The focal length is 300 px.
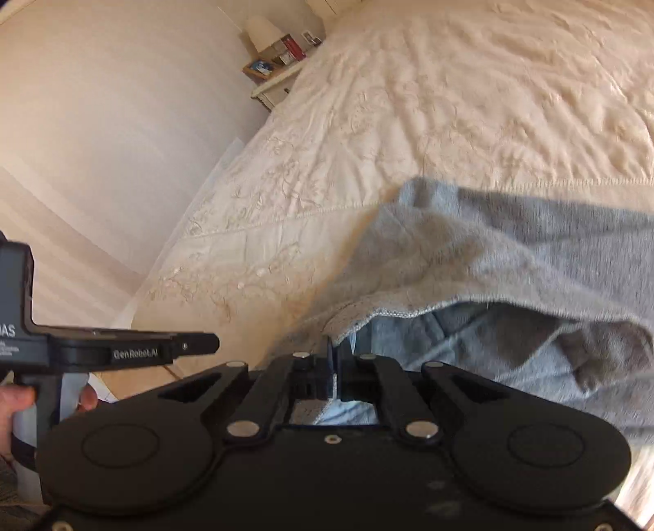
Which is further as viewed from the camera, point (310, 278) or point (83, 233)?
point (83, 233)

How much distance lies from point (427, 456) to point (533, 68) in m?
0.549

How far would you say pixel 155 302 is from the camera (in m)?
0.577

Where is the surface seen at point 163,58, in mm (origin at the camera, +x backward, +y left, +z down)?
(-1192, 939, -1150)

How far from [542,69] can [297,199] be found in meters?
0.463

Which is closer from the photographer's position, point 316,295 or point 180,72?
point 316,295

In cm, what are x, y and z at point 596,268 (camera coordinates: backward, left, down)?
(-18.1, -21.1, 0.0)

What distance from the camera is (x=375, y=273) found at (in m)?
0.286

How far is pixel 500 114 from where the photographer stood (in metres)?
0.326

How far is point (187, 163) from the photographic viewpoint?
1.403m

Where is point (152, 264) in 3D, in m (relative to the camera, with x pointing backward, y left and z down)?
(-1.246, 0.844, -0.015)

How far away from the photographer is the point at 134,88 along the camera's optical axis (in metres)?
1.084

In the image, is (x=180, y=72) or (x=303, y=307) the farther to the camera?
(x=180, y=72)

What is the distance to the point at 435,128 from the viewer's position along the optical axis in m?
0.384

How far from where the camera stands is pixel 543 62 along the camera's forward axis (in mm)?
328

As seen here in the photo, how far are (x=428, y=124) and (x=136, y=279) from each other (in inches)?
51.77

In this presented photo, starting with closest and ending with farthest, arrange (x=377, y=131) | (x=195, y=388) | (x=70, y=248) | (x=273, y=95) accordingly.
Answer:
1. (x=195, y=388)
2. (x=377, y=131)
3. (x=70, y=248)
4. (x=273, y=95)

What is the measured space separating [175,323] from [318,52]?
1232mm

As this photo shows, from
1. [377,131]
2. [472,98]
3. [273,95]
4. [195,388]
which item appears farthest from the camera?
[273,95]

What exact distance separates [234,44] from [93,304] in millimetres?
1803

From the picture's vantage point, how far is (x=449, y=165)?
13.16 inches

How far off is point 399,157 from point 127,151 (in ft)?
4.381

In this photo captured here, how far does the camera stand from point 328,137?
54.4 cm
